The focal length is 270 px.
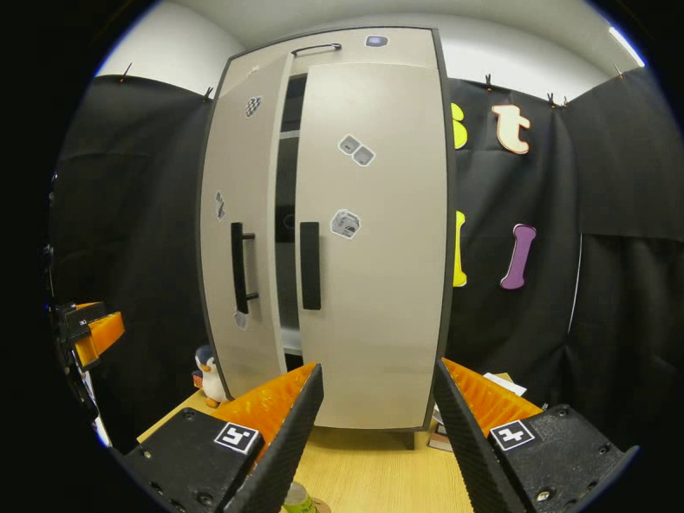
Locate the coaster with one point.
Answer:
(316,512)

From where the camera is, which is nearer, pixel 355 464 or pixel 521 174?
pixel 355 464

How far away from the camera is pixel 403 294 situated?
0.41 meters

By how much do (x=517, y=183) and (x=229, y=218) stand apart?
3.204 feet

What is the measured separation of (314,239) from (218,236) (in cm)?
19.6

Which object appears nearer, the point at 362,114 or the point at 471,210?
the point at 362,114

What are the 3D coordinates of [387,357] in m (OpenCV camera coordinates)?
(0.077, 0.199, 0.422)

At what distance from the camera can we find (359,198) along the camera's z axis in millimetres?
398

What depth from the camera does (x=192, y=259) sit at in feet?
3.20

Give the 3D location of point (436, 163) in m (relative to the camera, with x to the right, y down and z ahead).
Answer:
(0.147, -0.175, 0.380)

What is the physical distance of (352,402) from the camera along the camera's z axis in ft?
1.46

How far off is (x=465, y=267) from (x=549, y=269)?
0.38m

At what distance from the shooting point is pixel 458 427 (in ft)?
0.26

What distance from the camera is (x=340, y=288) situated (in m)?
0.42

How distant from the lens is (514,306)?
2.728ft

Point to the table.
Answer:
(370, 485)

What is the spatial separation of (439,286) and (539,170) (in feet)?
2.84

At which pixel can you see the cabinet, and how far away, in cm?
(327, 230), 40.9 cm

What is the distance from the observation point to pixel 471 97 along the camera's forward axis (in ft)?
2.62
